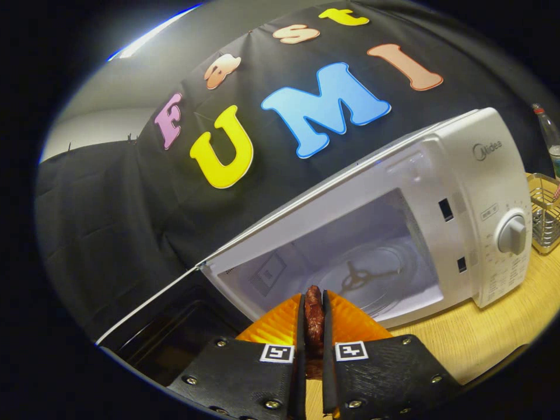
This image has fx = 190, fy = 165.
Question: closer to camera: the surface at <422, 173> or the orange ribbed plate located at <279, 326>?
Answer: The orange ribbed plate located at <279, 326>

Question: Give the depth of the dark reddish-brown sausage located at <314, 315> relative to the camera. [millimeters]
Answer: 97 millimeters

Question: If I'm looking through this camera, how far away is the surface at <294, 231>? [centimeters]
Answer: 16.8 centimeters

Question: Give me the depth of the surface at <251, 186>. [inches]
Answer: 25.3 inches

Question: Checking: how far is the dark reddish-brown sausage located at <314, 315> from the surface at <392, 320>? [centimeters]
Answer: 16.4 centimeters

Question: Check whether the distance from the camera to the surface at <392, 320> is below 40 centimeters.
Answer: Yes

